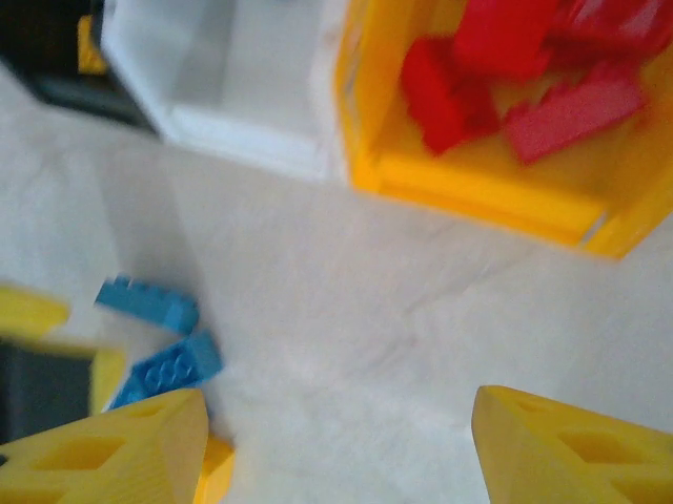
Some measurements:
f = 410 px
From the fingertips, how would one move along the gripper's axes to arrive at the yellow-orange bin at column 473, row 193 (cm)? 5.8 centimeters to the right, 1.8 centimeters up, 10.1 centimeters forward.
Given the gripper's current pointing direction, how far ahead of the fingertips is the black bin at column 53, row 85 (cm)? 21.5 centimeters.
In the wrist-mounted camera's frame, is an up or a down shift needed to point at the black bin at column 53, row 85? Up.
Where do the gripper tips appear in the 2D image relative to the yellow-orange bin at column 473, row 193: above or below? Below.
